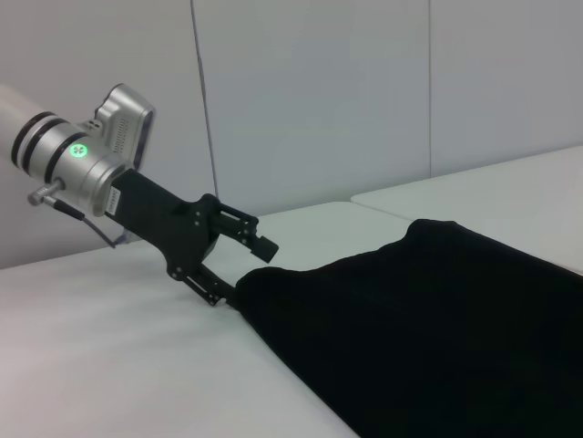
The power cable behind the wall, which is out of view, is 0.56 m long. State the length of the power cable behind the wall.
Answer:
The power cable behind the wall is 0.56 m long.
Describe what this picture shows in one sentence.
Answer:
A robot arm with a black two-fingered gripper reaches toward a black cloth lying on a white surface, with pale panels behind.
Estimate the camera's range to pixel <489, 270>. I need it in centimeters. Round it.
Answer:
Roughly 52 centimeters.
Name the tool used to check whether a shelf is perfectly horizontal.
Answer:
A spirit level
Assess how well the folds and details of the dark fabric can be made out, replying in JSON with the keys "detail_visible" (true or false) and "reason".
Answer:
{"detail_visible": false, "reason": "the fabric is so dark that it looks almost uniformly black"}
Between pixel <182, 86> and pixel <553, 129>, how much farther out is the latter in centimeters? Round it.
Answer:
The gap is 34 centimeters.
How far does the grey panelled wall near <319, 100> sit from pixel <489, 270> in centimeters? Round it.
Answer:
42 centimeters or so.
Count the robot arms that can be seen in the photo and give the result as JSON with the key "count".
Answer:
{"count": 1}
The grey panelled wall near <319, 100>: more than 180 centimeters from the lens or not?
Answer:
no
